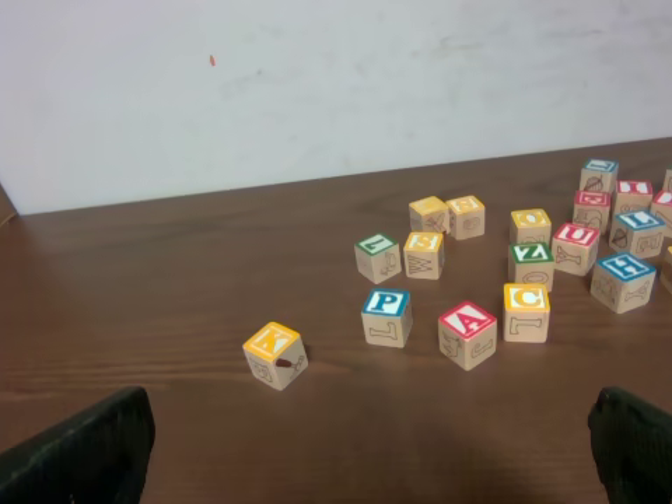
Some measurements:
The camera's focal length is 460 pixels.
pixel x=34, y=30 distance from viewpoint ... 0.56 meters
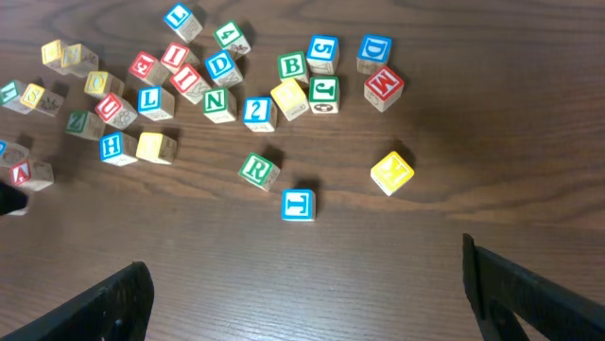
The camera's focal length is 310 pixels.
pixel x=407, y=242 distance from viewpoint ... 0.31 meters
